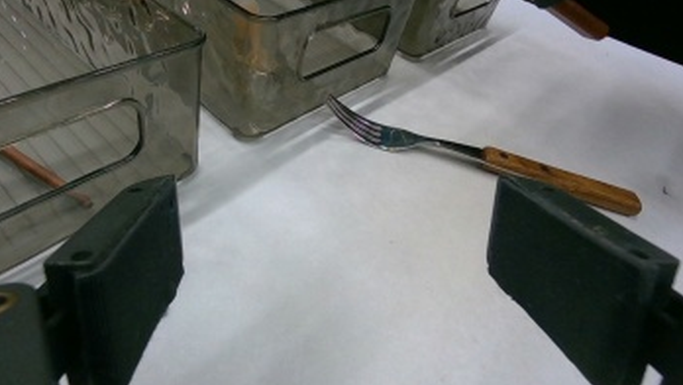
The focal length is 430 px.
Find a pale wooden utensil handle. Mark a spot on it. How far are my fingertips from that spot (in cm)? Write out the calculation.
Where the fingertips would meet: at (340, 193), depth ≈ 11.2 cm
Pale wooden utensil handle: at (601, 193), depth ≈ 25.4 cm
Forward = object depth - fingertip depth = 25.4 - 11.2 = 14.2 cm
Right of the fingertips ≈ 17.1 cm
Down from the fingertips ≈ 0.9 cm
Total distance = √(forward² + right² + down²) = √(14.2² + 17.1² + 0.9²) = 22.2 cm
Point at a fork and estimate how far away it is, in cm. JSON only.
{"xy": [389, 138], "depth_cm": 26.6}
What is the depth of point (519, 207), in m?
0.090
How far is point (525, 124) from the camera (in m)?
0.316
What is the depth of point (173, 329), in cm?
16.2
